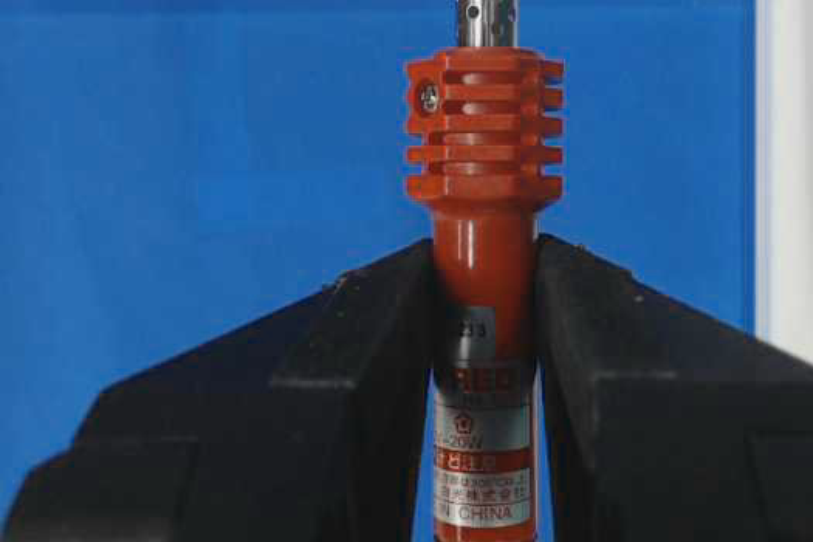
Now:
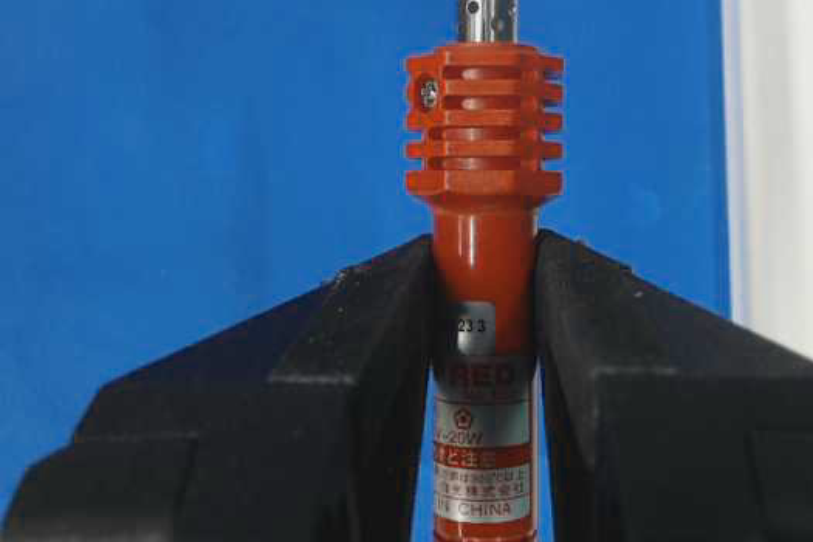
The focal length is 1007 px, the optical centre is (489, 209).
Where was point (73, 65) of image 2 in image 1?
out of view
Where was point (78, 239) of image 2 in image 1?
out of view
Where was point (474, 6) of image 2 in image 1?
moved
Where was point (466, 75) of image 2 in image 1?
moved
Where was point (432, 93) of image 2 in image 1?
moved
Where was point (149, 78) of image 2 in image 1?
out of view
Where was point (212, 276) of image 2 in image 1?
out of view
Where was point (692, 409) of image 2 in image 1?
on the gripper
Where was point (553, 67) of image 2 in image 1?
moved
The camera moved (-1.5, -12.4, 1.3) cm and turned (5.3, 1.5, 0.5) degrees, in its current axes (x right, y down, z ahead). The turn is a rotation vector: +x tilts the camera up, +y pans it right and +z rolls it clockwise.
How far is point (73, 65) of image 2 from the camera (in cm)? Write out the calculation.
In image 1: out of view, so can't triangulate
Depth by eye ~ 29.0 cm
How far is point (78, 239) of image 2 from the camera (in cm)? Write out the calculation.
In image 1: out of view, so can't triangulate
Depth by eye ~ 29.2 cm
